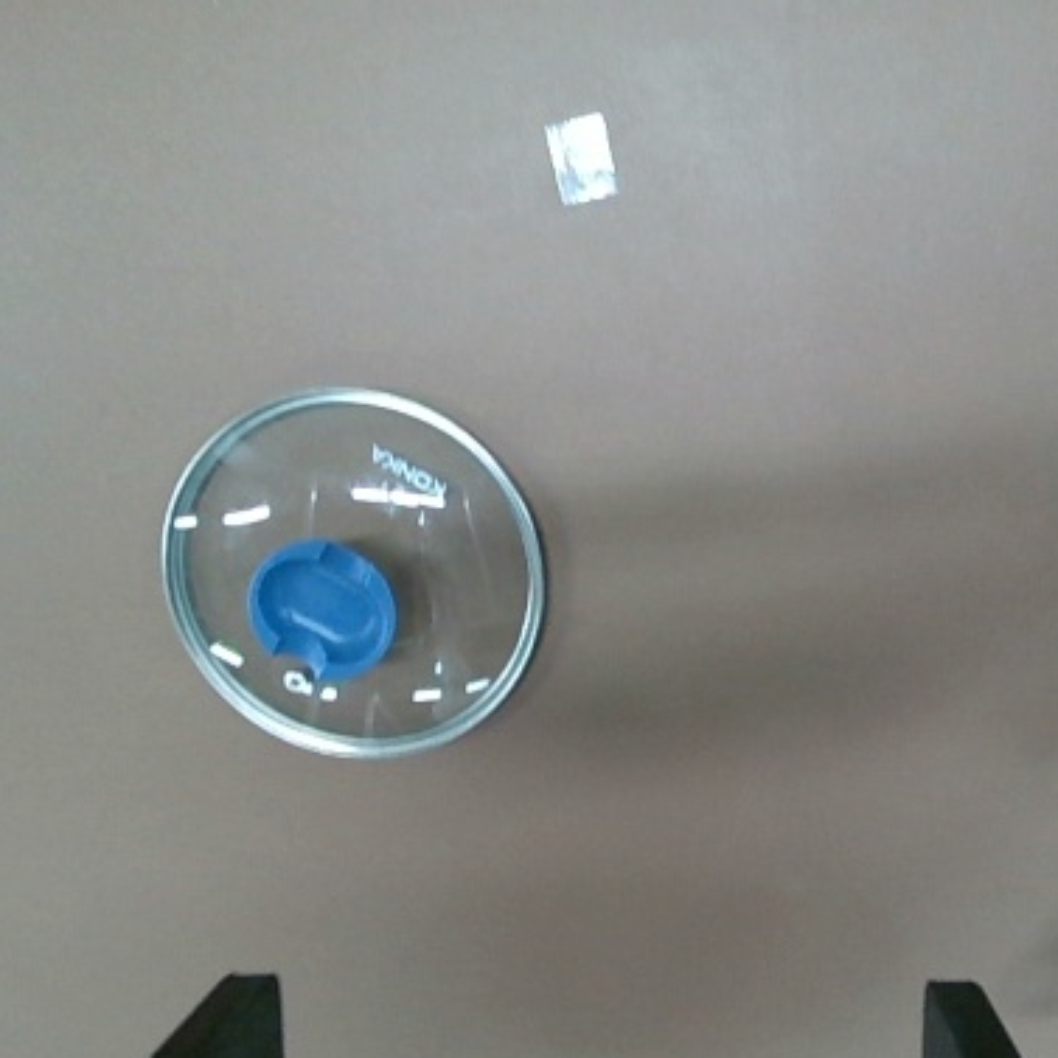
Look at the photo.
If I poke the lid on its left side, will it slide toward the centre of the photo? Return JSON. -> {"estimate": "yes"}
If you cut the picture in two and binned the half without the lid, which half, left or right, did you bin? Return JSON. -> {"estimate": "right"}
